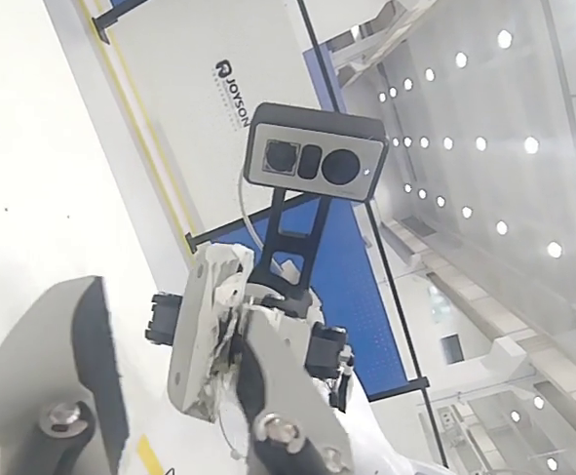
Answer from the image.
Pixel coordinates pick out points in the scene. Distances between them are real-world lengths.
<question>How far is the point at (492, 273) away from the point at (372, 262)? No need to be exact.</question>
<answer>approximately 6.0 m</answer>
<question>Distance of the point at (521, 281) from the lens? No need to be exact.</question>
<answer>approximately 8.1 m</answer>
<question>Please report the distance between the lens and the point at (136, 354). No need to be exact.</question>
<answer>approximately 0.5 m</answer>
<question>Is the distance from the camera to the point at (46, 257) smaller than the distance from the camera to the point at (507, 81)? Yes or no?</question>
<answer>yes</answer>
